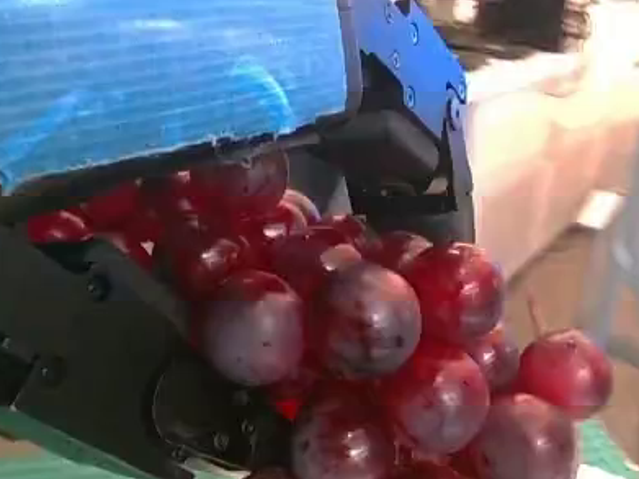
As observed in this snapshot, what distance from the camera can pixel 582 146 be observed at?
2372mm

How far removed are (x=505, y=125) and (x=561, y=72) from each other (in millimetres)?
353

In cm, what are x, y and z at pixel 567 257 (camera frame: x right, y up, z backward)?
(95.6, -6.9, -241.6)

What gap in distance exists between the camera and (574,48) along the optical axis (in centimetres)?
200.2

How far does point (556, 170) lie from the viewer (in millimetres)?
2242

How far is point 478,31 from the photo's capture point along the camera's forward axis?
2029mm

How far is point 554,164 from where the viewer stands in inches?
86.98

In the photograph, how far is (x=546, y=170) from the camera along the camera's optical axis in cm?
215.3

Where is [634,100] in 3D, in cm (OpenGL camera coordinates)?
(137.9, 60.8, -273.4)

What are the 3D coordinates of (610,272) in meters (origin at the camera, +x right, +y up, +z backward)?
(0.475, -0.053, -1.020)

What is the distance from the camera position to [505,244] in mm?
2063

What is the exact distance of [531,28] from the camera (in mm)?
1913

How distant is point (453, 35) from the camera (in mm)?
2014
